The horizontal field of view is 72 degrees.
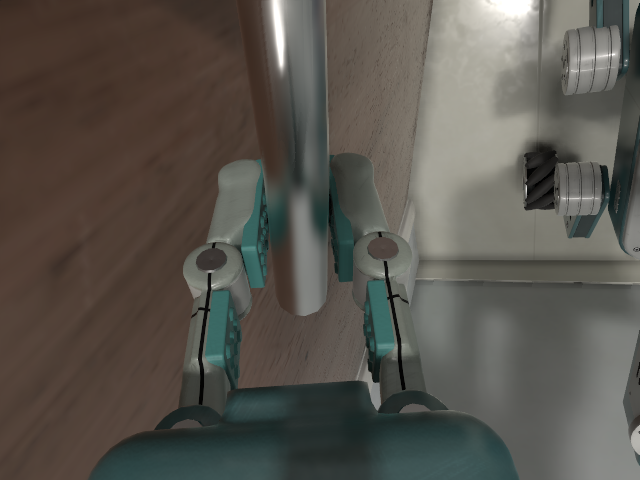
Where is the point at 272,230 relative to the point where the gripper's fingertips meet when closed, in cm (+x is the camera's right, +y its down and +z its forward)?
(-0.6, 0.7, -0.9)

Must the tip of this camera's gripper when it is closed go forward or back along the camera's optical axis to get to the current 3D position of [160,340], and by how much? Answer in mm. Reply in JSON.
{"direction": "forward", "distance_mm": 45}

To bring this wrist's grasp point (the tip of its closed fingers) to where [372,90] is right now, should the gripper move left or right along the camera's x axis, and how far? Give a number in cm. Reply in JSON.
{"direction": "right", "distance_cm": 6.2}

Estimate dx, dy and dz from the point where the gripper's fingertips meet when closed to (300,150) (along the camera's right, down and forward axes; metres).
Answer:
(0.002, -0.008, -0.031)

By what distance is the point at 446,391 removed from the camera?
1016mm

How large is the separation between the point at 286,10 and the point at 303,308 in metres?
0.09

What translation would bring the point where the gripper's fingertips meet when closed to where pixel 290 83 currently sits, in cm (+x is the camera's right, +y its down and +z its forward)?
(0.1, -1.8, -4.1)

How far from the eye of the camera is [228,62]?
17.6cm

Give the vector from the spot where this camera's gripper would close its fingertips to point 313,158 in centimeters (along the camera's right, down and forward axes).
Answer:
(0.5, -0.7, -2.9)

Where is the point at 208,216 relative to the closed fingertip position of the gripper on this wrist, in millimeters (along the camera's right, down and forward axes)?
(-40, 0, 63)

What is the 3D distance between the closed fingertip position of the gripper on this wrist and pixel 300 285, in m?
0.02

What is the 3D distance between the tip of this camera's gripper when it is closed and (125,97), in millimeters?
58

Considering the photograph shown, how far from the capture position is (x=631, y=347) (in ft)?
3.25

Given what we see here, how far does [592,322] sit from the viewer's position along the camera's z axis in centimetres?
106.9

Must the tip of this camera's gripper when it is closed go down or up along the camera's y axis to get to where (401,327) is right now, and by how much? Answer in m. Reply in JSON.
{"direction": "down", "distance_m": 0.026}

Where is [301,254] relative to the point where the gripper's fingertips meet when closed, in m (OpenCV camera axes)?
(0.001, 0.013, -0.007)

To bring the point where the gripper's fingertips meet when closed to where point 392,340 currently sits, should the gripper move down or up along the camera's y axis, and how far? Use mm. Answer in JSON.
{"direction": "down", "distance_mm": 28}

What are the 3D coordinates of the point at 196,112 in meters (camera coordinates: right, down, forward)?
(-0.045, -0.046, 0.161)
